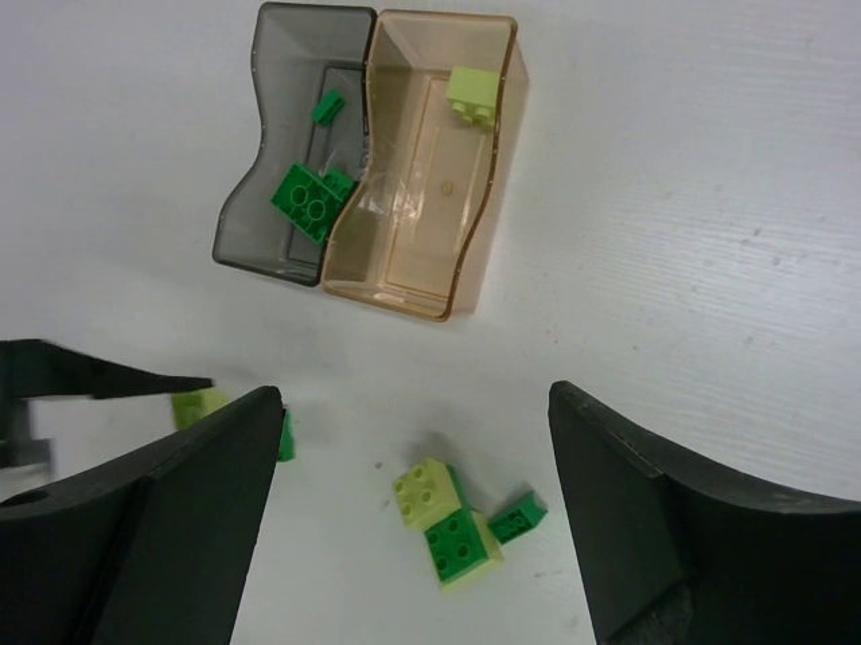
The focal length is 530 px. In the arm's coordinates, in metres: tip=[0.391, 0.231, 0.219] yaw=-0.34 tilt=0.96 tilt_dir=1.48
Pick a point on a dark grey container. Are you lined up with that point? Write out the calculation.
Dark grey container: pixel (310, 50)
Going straight down, the gripper lands at: (530, 370)
Error right in the picture ≈ -0.141 m
Error up in the picture ≈ 0.219 m
Picture right, in the arm's axes = (cos(yaw), sin(yaw)) = (cos(-0.34), sin(-0.34)) = (0.943, -0.333)
Picture up, in the arm's axes = (-sin(yaw), cos(yaw)) = (0.333, 0.943)
Move = error right × picture right + error up × picture up = -0.141 × (0.943, -0.333) + 0.219 × (0.333, 0.943) = (-0.060, 0.253) m
New position = tip + move = (0.391, 0.231) + (-0.060, 0.253) = (0.331, 0.484) m
Length of the move = √((-0.060)² + 0.253²) = 0.260 m
Lined up (within 0.02 m)? 0.260 ≥ 0.02, so no
